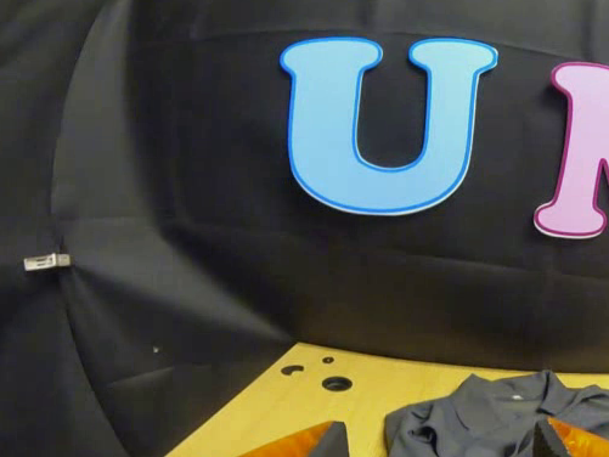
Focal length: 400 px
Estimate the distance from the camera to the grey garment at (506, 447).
Somewhere near 14.8 in.
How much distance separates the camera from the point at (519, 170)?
Roughly 19.4 in from the viewpoint.
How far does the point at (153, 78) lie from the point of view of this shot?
28.7 in from the camera.
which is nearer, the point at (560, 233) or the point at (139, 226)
The point at (560, 233), it seems.
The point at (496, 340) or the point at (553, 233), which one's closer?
The point at (553, 233), by the look of it.
